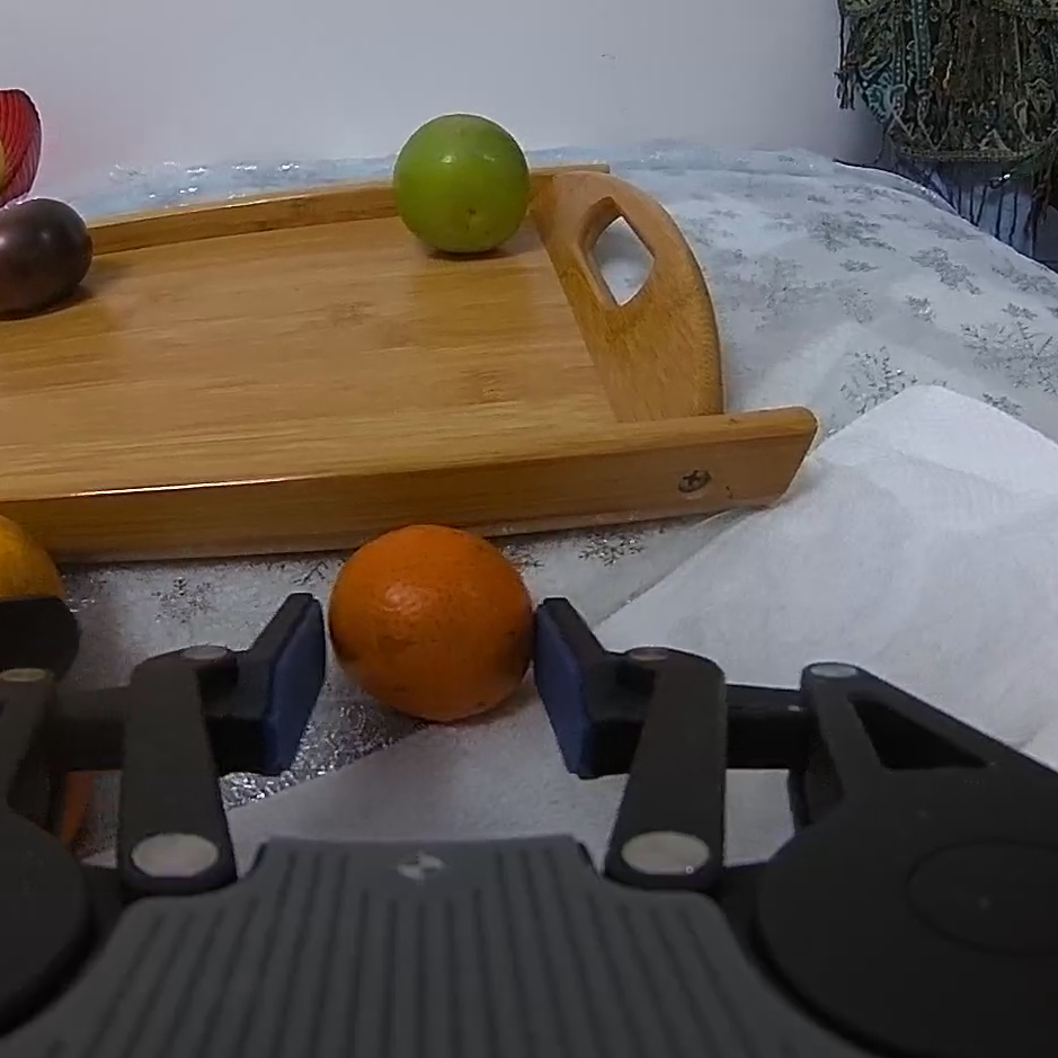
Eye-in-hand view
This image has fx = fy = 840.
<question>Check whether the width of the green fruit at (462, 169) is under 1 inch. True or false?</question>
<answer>False</answer>
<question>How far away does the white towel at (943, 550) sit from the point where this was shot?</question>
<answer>Roughly 17.7 centimeters</answer>
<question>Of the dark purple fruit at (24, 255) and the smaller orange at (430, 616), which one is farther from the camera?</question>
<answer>The dark purple fruit</answer>
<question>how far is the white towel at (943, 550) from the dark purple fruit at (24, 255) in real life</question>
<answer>Roughly 35.7 centimeters</answer>
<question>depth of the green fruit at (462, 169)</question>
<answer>Roughly 32.2 centimeters</answer>
